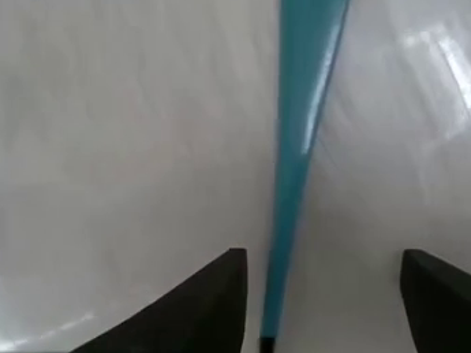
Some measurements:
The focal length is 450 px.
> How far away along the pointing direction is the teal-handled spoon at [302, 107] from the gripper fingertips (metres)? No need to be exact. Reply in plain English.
Measured along the approach axis, the fingertips are short of the teal-handled spoon at [302, 107] by 0.02 m.
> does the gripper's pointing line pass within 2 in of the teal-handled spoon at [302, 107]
yes
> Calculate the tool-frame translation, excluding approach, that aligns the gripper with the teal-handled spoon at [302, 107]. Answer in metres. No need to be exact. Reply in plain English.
To center the teal-handled spoon at [302, 107] on the tool axis, the gripper moves 0.01 m left and 0.04 m up.
